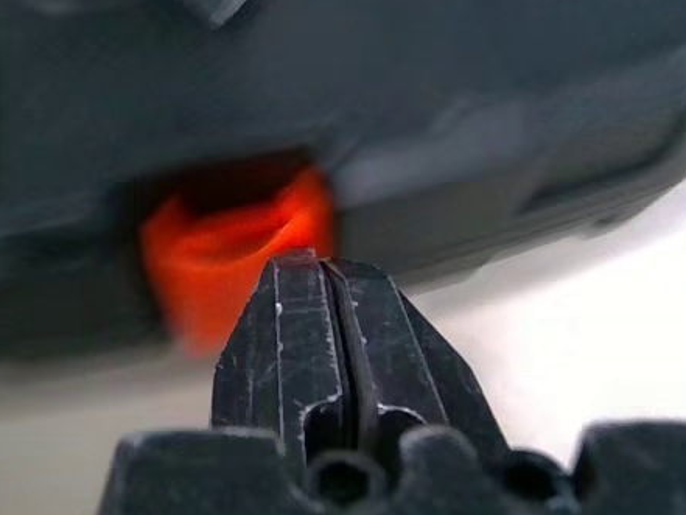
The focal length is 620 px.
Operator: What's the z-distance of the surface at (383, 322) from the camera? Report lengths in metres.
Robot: 0.077
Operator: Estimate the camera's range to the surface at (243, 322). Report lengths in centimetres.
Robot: 8.3
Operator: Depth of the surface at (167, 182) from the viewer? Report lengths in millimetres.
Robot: 97
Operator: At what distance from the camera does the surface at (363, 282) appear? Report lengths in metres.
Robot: 0.090
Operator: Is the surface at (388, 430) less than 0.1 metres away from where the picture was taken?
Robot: yes
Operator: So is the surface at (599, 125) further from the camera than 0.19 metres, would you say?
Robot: no
